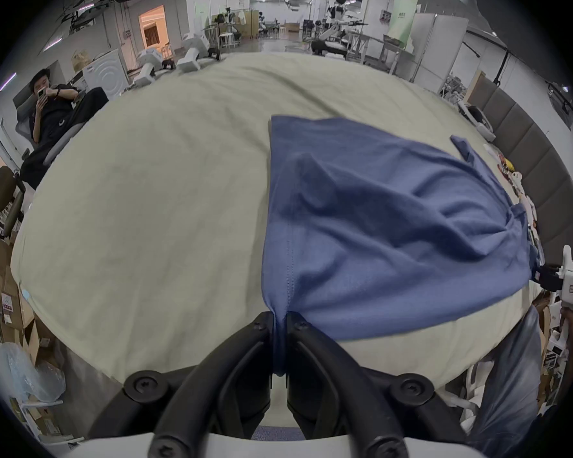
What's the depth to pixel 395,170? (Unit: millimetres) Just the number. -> 206
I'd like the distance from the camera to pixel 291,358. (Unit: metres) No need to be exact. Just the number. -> 0.08
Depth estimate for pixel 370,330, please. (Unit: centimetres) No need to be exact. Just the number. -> 13
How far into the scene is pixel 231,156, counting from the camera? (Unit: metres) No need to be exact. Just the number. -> 0.20
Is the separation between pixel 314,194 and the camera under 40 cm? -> Yes.
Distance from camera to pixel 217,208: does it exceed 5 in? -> Yes.
